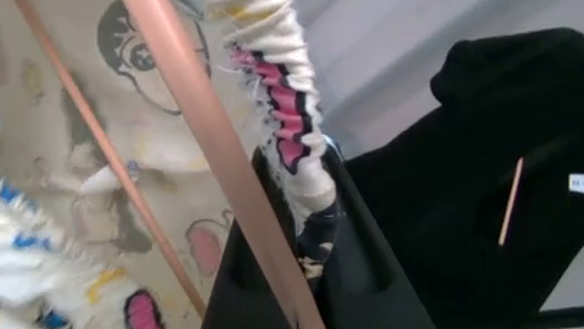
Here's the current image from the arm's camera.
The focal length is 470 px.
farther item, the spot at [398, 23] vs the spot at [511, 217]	The spot at [398, 23].
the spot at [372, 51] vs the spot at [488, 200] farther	The spot at [372, 51].
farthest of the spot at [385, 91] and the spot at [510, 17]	The spot at [385, 91].
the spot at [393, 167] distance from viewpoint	66 centimetres.
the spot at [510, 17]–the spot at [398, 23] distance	32 centimetres.
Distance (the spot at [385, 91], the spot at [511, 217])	110 centimetres.
